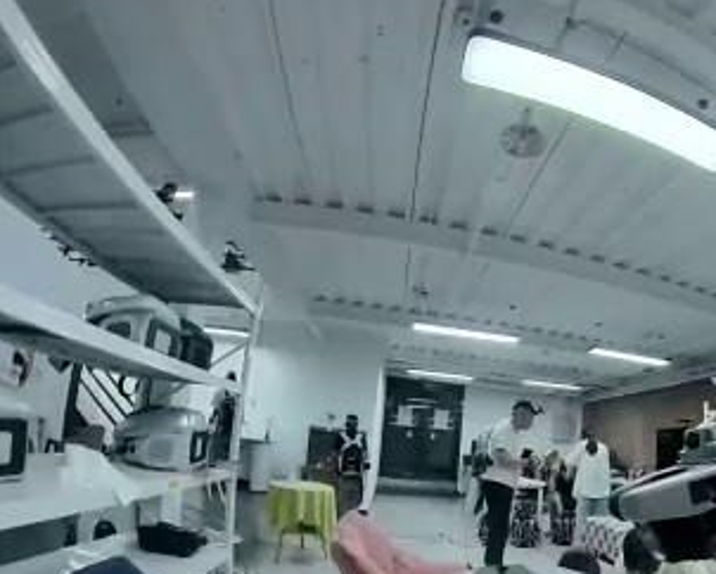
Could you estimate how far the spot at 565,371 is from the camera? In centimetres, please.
approx. 398.5 cm
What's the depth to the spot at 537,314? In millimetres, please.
approx. 3901 mm
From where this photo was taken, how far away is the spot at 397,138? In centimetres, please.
approx. 218.7 cm
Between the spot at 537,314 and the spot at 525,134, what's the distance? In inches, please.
approx. 118.3 in
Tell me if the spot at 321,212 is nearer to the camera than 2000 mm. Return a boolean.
false
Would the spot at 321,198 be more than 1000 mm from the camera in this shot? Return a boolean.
true
